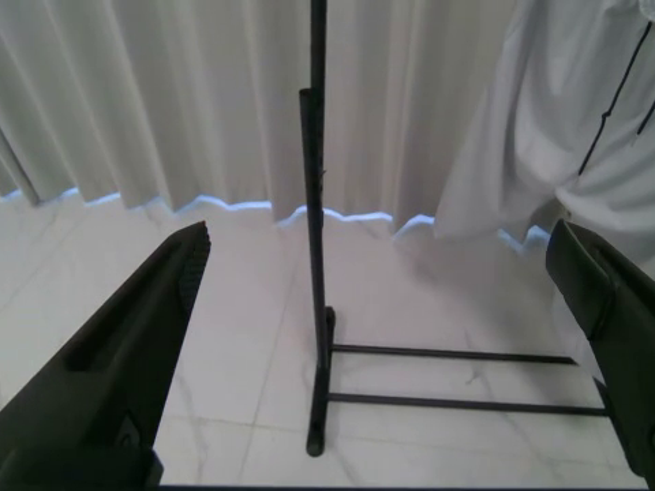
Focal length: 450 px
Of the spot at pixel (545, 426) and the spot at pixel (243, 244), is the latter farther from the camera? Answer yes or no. Yes
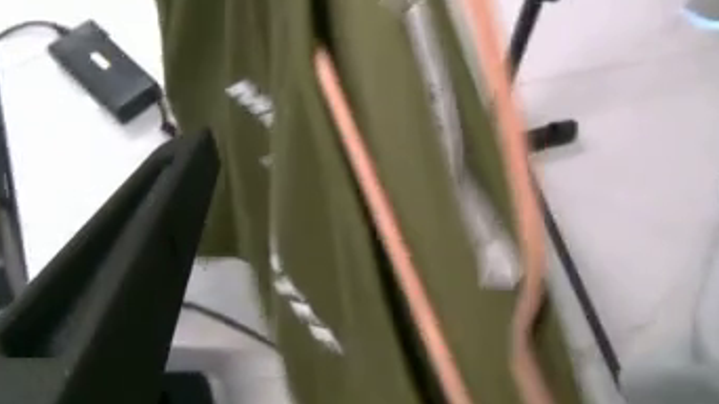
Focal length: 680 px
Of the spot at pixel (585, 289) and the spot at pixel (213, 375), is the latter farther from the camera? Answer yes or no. No
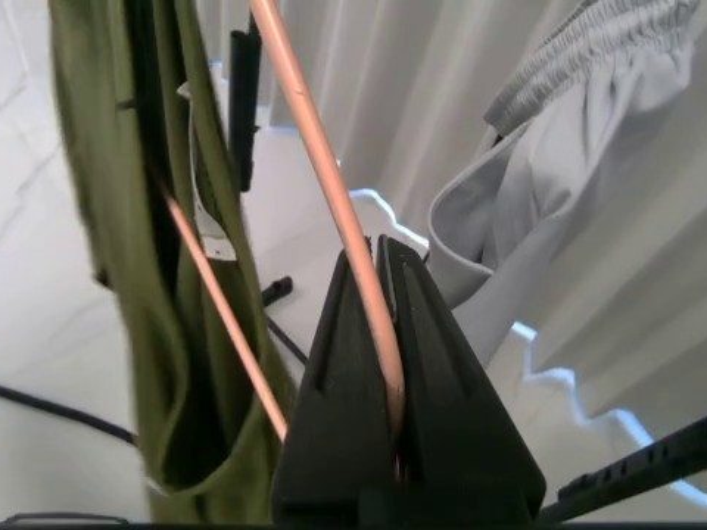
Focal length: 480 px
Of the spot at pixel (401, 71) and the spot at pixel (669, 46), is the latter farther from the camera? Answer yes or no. No
